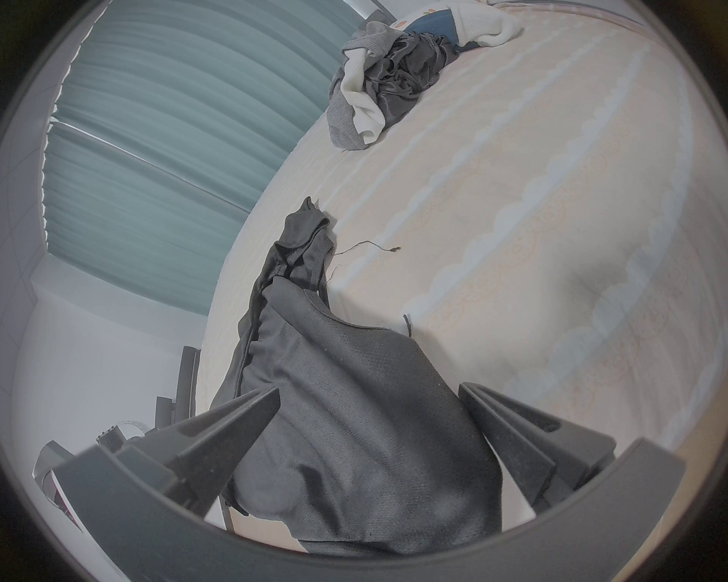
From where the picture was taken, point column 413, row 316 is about 13.1 cm away.
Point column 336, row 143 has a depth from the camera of 30.6 cm.
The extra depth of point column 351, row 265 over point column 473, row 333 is 9.5 cm.
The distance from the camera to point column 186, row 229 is 135.3 cm.
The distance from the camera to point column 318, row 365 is 16.1 cm.
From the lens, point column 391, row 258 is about 16.1 cm away.
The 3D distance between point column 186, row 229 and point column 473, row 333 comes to 216.2 cm.
